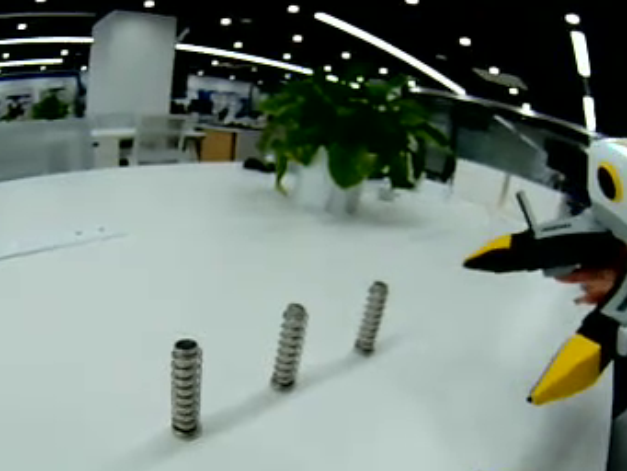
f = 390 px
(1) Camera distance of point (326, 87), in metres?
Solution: about 0.70 metres
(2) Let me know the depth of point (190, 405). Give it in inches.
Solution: about 7 inches
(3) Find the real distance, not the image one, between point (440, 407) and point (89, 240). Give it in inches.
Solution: about 17 inches
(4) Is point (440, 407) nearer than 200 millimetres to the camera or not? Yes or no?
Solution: no
